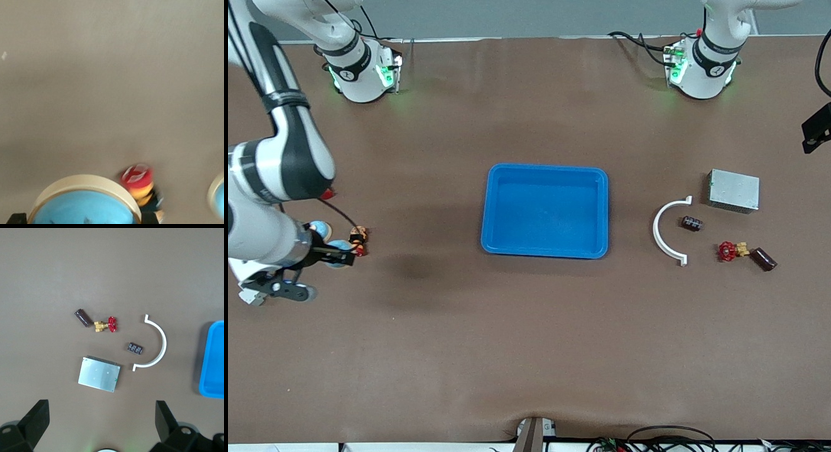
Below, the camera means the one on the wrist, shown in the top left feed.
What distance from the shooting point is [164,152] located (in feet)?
1.207

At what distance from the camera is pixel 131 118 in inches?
13.99

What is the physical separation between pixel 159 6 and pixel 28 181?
0.259m

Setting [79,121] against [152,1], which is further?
[79,121]

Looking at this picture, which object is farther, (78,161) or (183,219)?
(183,219)

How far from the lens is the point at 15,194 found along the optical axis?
0.367 meters

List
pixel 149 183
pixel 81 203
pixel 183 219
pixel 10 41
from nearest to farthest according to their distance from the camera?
pixel 81 203 → pixel 10 41 → pixel 149 183 → pixel 183 219

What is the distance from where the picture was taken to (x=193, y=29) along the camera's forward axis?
337 millimetres

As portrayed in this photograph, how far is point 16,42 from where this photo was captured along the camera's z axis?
32.6 cm

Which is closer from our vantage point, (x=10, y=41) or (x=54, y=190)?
(x=54, y=190)

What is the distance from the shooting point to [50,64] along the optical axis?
1.097 feet

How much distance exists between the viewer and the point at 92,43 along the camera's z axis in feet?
1.091

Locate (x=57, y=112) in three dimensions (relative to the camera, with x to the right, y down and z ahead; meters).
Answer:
(-0.064, 0.001, 0.347)

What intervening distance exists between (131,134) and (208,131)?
94mm

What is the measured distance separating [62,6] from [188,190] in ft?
0.891

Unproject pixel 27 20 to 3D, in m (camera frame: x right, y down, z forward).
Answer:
(-0.093, -0.100, 0.322)

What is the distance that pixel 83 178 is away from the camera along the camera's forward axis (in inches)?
6.12

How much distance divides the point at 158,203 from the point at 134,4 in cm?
23.1

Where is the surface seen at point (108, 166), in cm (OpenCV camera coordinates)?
(-0.4, 6.7, 36.7)

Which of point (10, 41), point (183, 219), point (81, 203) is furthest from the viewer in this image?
point (183, 219)

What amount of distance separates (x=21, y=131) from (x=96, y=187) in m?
0.225

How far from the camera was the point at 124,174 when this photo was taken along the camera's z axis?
35.9 centimetres

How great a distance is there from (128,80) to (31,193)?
7.29 inches
